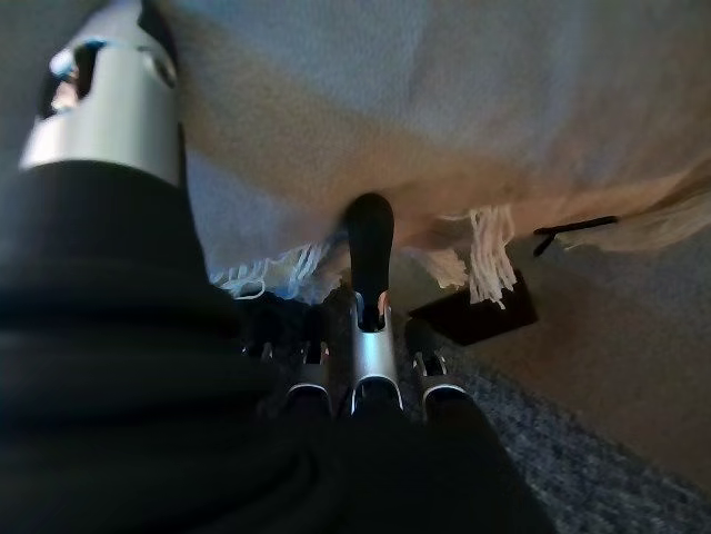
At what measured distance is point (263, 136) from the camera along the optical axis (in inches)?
3.83

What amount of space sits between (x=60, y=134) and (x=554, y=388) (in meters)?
0.497

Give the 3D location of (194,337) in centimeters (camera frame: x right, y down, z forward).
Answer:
(-1.9, 1.3, 4.8)

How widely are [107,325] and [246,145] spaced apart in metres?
0.068

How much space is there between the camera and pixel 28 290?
3.9cm

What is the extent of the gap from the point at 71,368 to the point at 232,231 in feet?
0.262

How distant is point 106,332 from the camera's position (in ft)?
0.136

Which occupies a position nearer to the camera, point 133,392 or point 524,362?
point 133,392

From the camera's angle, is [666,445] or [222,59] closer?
[222,59]

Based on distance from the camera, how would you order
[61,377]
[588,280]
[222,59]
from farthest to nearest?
1. [588,280]
2. [222,59]
3. [61,377]

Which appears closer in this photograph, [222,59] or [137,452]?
[137,452]

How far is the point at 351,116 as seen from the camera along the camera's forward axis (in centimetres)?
9.7

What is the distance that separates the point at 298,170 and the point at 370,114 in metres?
0.026

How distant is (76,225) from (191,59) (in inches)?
2.24

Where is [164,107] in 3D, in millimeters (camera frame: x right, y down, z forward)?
(-31, -25, 65)

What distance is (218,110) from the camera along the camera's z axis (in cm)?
9.2

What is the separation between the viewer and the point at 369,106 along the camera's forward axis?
0.315 ft

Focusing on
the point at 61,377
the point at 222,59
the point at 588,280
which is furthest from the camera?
the point at 588,280

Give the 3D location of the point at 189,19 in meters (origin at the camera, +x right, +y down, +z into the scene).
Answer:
(-0.032, -0.050, 0.079)

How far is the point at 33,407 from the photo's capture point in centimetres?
3.7

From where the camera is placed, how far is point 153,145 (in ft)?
0.190

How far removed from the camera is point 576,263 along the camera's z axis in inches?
14.14

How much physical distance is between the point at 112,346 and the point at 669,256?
441mm
